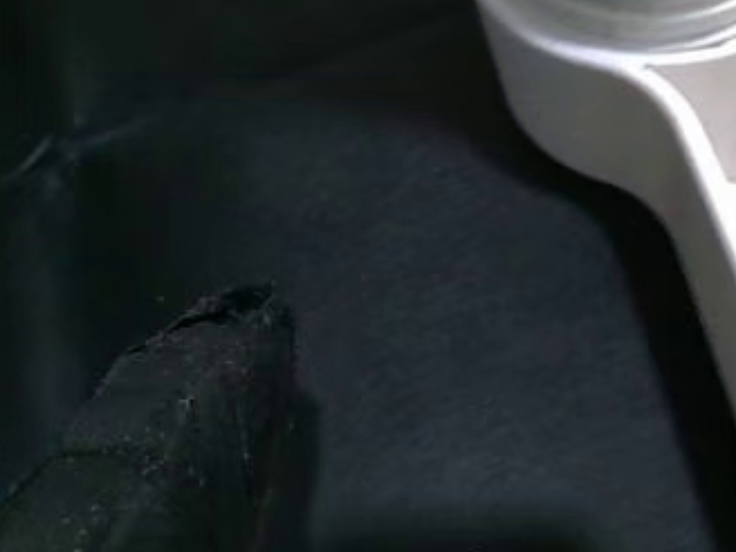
<question>Depth to pixel [492, 290], please.
(a) 14 cm (b) 22 cm</question>
<answer>a</answer>
<question>Next, the distance between pixel [391, 319] and pixel [690, 333]. Round it.</question>
<answer>5 cm.</answer>
<question>please estimate depth for pixel [391, 319]
(a) 2 cm (b) 4 cm (c) 7 cm (d) 14 cm</question>
<answer>d</answer>
<question>distance from camera to pixel [326, 434]?
(a) 14 cm (b) 2 cm (c) 7 cm (d) 3 cm</question>
<answer>a</answer>
<question>Could you estimate how far pixel [485, 144] is from the camera?
(a) 15 cm (b) 32 cm (c) 7 cm</question>
<answer>a</answer>
<question>Estimate how far from the lens pixel [690, 333] is.
(a) 13 cm (b) 8 cm</question>
<answer>a</answer>
<question>Quick one: depth of pixel [371, 407]?
(a) 9 cm (b) 14 cm (c) 32 cm (d) 21 cm</question>
<answer>b</answer>
<question>depth of pixel [456, 322]
(a) 7 cm (b) 14 cm</question>
<answer>b</answer>
